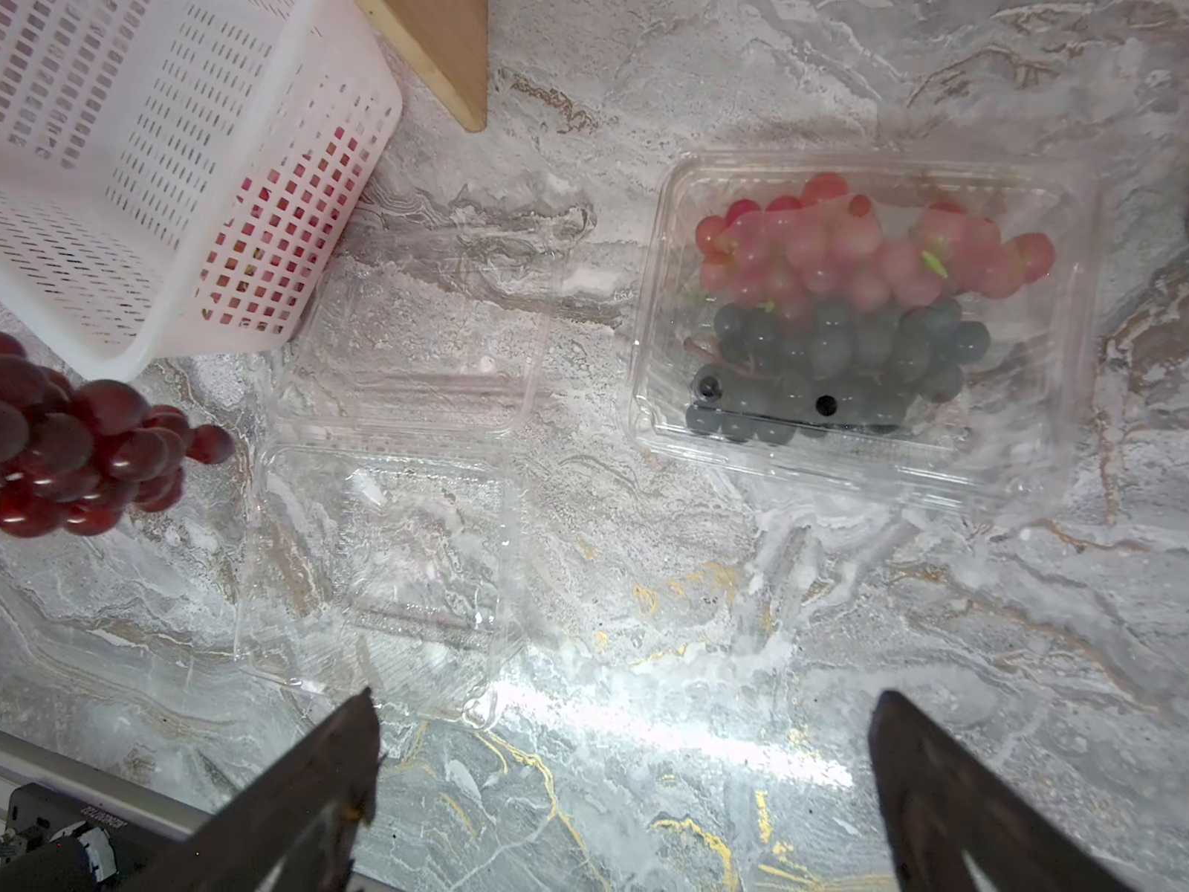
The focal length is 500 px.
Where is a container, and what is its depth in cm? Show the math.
Position in the image: (974, 453)
Edge pixels: (852, 491), (875, 156)
Span in pixels = sqrt((875 - 852)^2 + (491 - 156)^2) = 336 px
True span ≈ 16.6 cm
Distance = focal length * true span / span in pixels = 500 * 16.6 / 336 = 24.7 cm
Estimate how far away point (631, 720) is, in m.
0.278
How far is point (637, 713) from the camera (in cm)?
27.7
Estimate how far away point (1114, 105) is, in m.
0.238
